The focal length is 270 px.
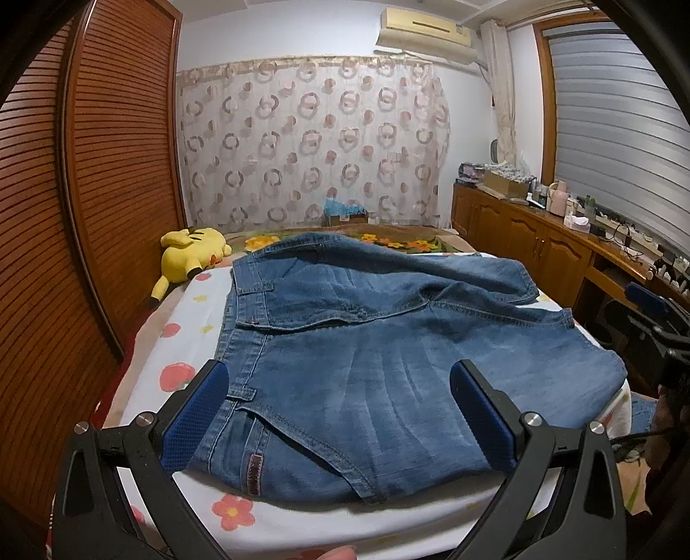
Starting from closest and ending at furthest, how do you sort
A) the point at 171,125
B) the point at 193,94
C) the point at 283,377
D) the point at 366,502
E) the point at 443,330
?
1. the point at 366,502
2. the point at 283,377
3. the point at 443,330
4. the point at 171,125
5. the point at 193,94

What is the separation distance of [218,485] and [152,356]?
0.651ft

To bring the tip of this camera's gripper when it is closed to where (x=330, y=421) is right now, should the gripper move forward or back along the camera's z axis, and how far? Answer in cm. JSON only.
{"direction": "forward", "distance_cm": 7.5}

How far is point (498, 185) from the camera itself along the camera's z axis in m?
1.628

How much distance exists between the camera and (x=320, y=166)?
1978mm

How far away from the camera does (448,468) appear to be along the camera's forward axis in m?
0.151

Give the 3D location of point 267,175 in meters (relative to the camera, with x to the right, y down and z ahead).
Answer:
(-0.551, -0.898, 1.948)

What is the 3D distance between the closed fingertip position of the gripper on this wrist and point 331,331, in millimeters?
182

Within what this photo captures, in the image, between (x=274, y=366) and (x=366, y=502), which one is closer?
(x=366, y=502)

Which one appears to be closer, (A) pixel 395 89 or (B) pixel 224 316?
(B) pixel 224 316

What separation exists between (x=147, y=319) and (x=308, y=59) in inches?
81.93

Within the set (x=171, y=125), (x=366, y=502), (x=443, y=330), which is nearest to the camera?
(x=366, y=502)

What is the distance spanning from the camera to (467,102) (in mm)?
1748

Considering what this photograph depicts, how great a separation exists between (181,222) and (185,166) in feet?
3.493

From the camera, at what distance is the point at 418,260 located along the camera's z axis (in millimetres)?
435

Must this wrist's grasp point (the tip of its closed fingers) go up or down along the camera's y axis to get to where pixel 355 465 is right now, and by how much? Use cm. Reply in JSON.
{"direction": "down", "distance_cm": 9.2}

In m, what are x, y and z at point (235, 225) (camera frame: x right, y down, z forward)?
(-0.855, -0.532, 2.103)

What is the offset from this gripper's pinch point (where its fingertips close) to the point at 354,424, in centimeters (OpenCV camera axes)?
(1.4, 7.7, 7.2)

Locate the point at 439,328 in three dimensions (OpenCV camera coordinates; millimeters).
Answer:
(125, 48, 312)

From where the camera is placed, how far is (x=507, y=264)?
0.431 m

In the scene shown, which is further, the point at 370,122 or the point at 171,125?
the point at 370,122

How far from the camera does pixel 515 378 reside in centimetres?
23.5

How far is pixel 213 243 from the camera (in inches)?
42.50

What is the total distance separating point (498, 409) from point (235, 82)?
2.344 m

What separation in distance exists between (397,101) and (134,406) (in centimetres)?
236.3

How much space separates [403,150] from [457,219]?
0.765m

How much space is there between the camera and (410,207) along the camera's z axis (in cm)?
217.3
